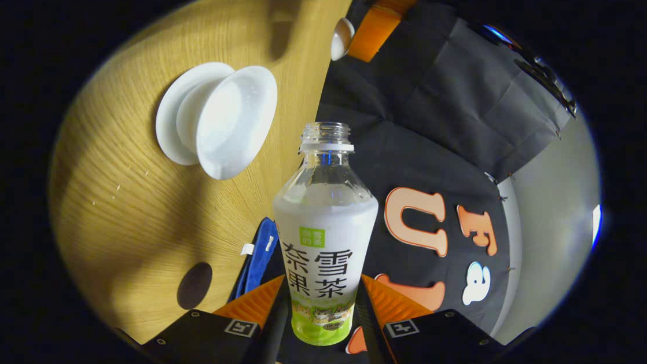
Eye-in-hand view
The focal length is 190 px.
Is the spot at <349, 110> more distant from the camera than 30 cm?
yes

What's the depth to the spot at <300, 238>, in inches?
2.9 in

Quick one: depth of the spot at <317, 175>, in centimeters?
8.4 cm

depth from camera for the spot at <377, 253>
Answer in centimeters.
49.7 cm

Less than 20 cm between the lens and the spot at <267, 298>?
yes

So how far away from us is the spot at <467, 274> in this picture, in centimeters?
48.5 cm

